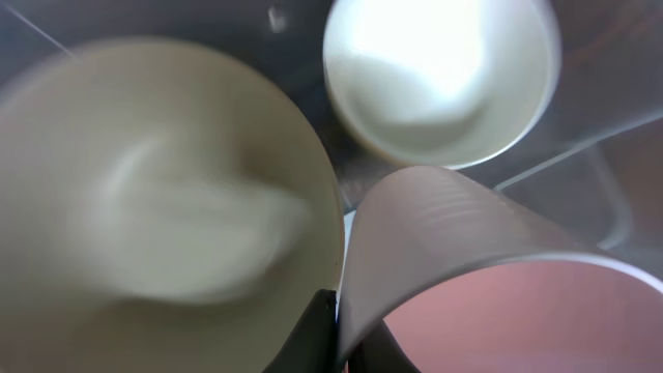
### What's the z-distance of the spot at column 59, row 307 from the camera (millimeters)?
169

### Give me the range from the camera to the spot at column 60, row 50. I need it in millimeters.
247

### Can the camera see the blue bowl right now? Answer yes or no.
no

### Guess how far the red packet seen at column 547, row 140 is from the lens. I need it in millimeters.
red packet not found

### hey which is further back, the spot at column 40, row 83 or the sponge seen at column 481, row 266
sponge not visible

### Does the pink bowl seen at column 497, row 321 sit beyond the 300 mm mark from the camera? Answer yes or no.
no

